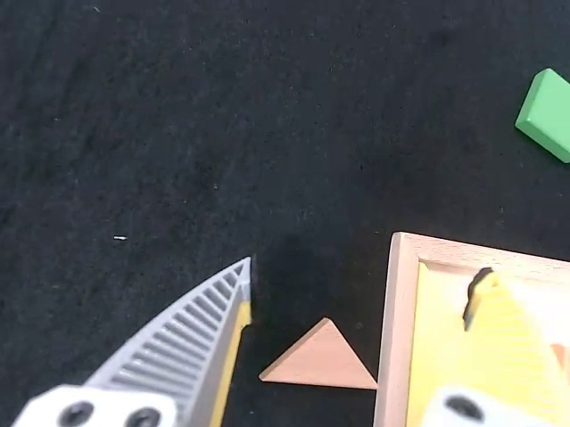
The vector from the point at 422,203 to the tan triangle near 320,361 has a length of 8.3 centimetres.
In this image, the depth of the point at 195,89 is roughly 16.6 centimetres.
As for the tan triangle near 320,361 and the point at 422,203, the farther away is the point at 422,203.
